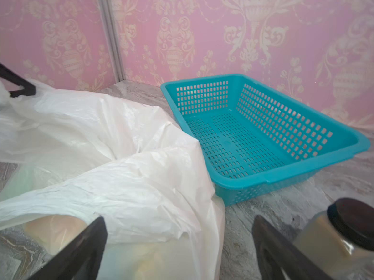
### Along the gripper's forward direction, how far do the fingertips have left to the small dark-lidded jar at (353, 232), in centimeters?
2.9

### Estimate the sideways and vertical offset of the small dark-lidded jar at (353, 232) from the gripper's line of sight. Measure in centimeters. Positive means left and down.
(-16.0, 5.2)

